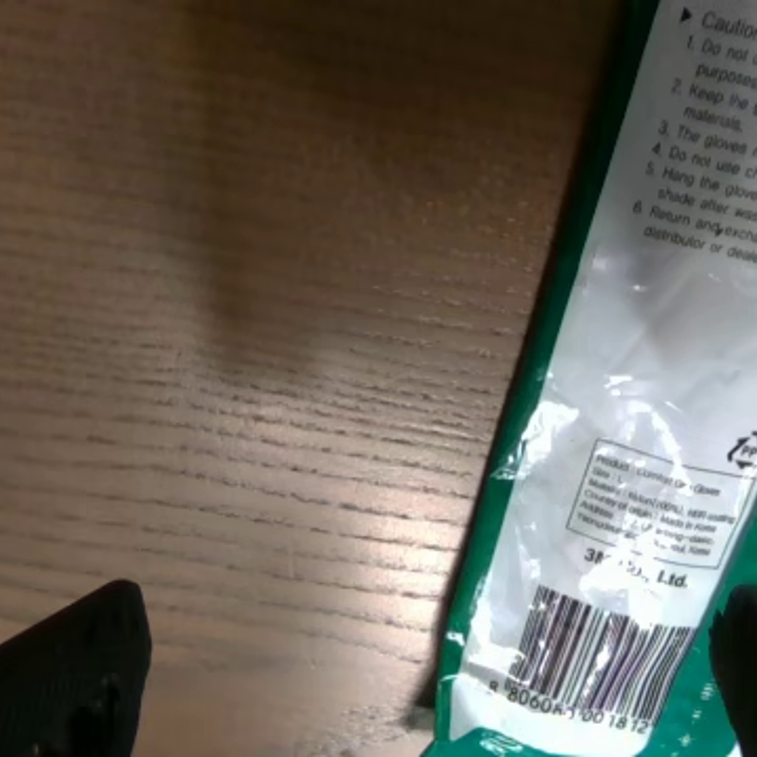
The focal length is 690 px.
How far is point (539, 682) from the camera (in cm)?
15.4
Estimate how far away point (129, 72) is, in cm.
12.0
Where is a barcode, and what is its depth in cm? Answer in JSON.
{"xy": [598, 663], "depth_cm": 15.2}
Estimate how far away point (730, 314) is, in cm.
12.6
